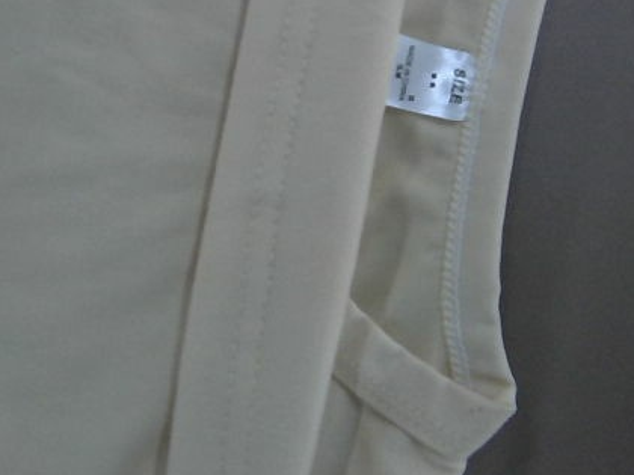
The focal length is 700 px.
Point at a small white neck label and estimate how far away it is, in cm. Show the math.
Pixel: (430, 82)
Opposite edges: (392, 70), (472, 88)
Size in the image = sqrt((472 - 392)^2 + (88 - 70)^2) = 82 px
Real size: about 2.4 cm
Depth = focal length * real size / size in the image = 700 * 2.4 / 82 = 20.5 cm
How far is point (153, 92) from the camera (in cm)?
19.2
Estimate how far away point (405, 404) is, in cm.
18.7
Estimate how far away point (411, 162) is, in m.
0.200
